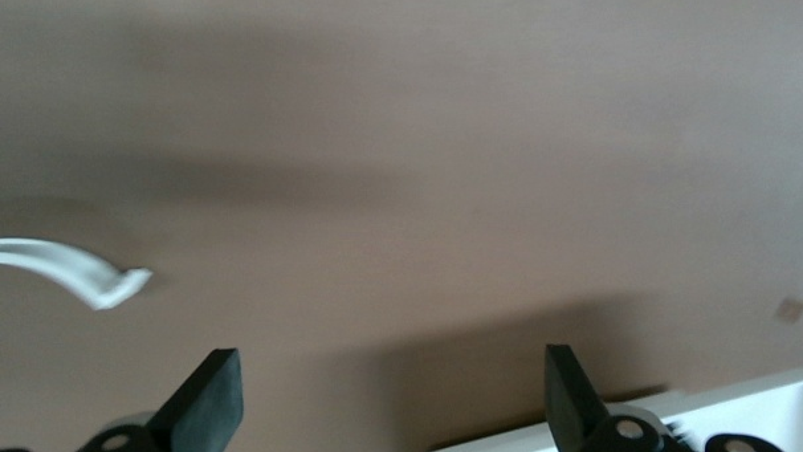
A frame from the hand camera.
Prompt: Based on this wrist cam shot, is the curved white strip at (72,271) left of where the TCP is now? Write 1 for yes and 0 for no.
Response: 1

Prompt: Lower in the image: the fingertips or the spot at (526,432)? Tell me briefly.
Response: In the image, the spot at (526,432) appears lower than the fingertips.

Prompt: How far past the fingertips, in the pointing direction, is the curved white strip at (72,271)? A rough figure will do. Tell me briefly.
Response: The curved white strip at (72,271): 0.18 m.

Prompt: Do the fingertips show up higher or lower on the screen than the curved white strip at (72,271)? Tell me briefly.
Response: In the image, the fingertips appear lower than the curved white strip at (72,271).

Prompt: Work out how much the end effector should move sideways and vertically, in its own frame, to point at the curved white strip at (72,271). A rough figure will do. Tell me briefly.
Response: You'd move 0.23 m left and 0.03 m down.

